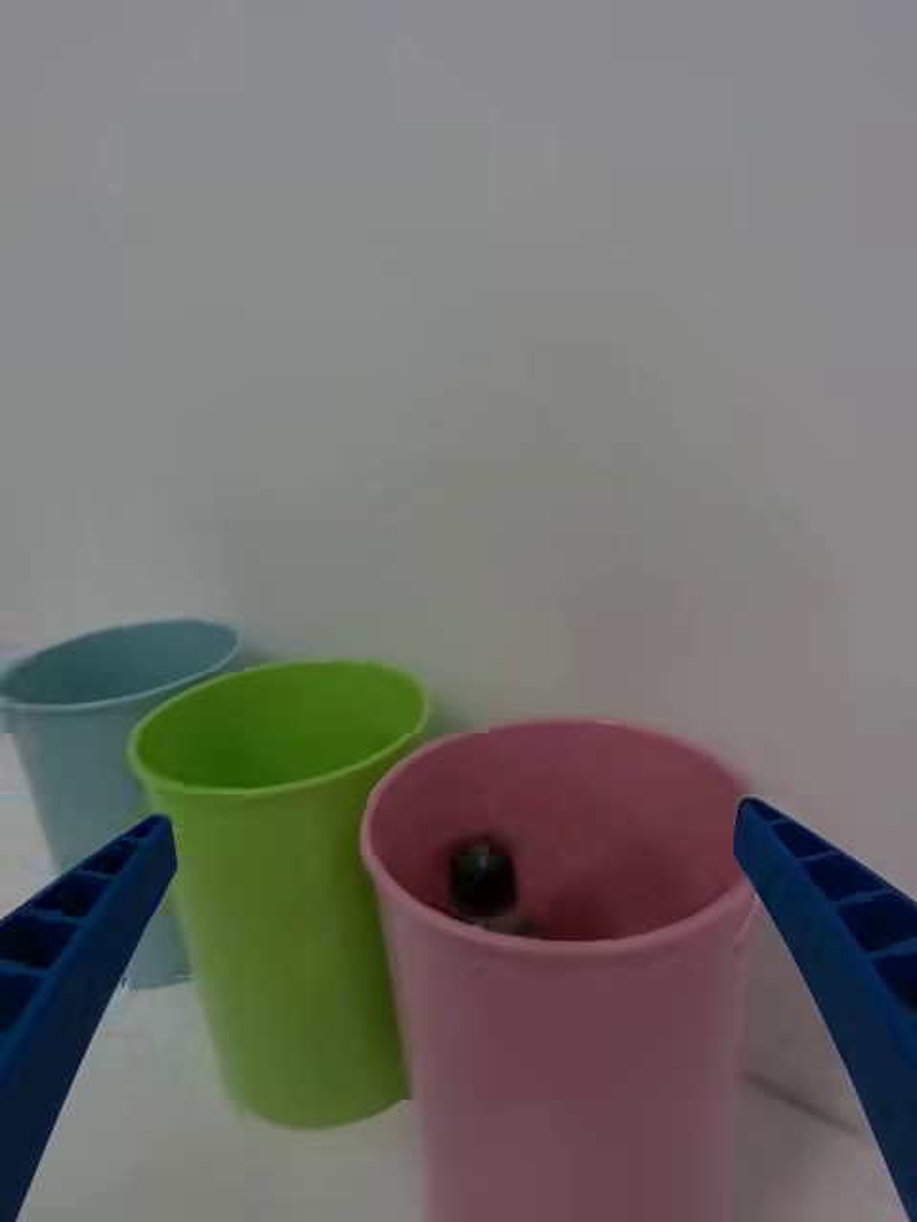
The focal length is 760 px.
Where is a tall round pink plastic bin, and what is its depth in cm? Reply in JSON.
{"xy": [574, 1012], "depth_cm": 24.6}
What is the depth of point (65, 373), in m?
0.652
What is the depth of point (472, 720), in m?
0.478
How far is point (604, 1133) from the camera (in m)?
0.270
